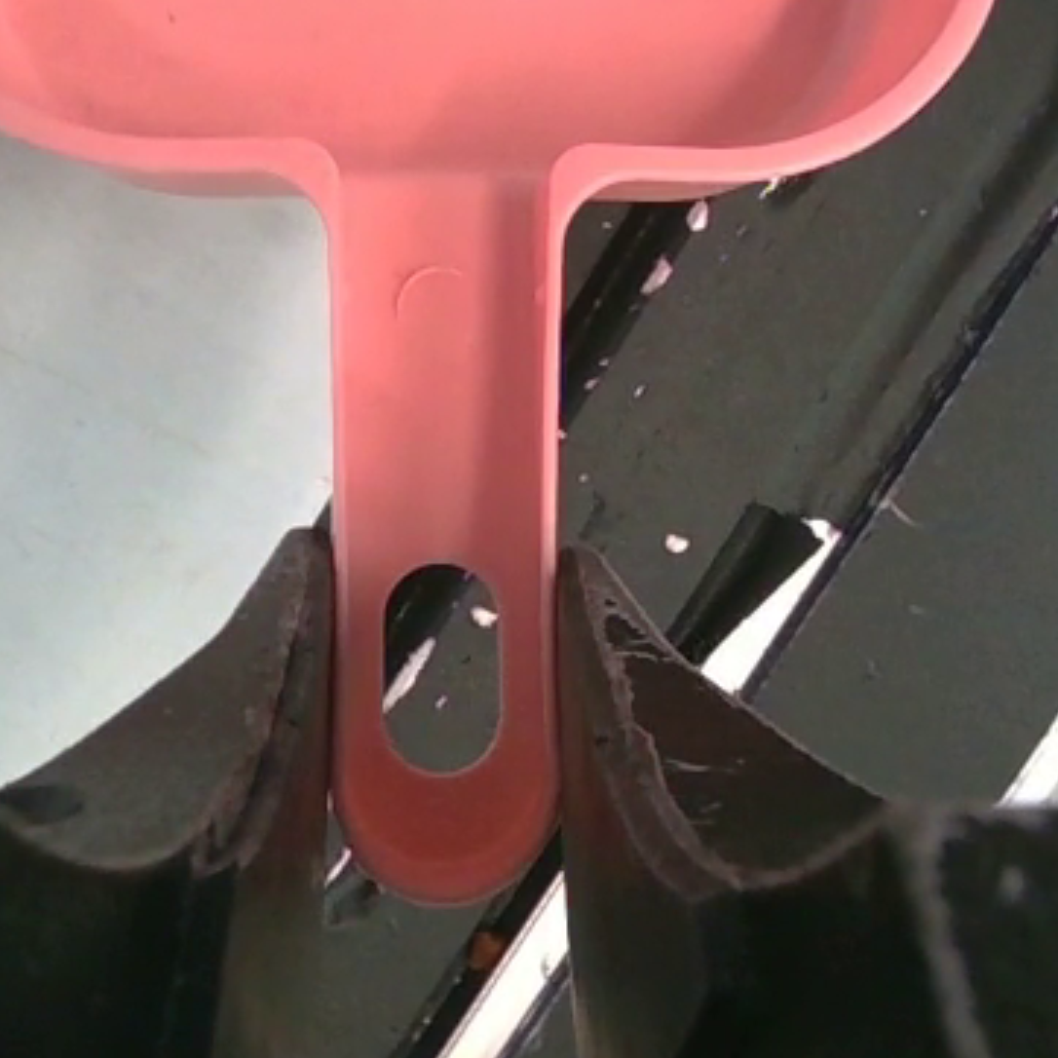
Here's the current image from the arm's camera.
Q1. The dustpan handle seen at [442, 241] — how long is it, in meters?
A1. 0.076

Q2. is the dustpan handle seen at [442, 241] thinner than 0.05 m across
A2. Yes.

